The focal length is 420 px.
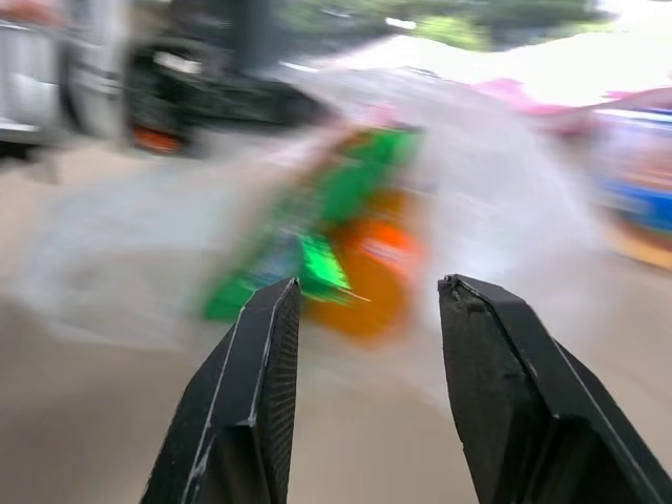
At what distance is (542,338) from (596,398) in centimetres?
1.1

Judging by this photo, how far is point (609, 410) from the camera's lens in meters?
0.061

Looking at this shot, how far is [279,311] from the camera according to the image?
0.259 feet

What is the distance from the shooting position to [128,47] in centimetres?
20.2

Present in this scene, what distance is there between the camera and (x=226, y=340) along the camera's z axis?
0.233ft

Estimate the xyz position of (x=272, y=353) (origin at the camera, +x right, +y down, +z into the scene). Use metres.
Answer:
(-0.010, 0.017, 0.070)

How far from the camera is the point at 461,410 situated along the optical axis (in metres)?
0.083

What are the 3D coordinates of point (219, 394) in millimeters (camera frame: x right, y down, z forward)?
(-16, 21, 62)

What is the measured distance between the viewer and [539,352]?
64 mm

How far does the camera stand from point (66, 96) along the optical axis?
208 millimetres

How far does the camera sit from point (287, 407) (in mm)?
77

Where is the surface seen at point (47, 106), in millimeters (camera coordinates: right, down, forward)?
(-144, -74, 209)

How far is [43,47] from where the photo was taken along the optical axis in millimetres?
202

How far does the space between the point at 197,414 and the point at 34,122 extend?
221 mm
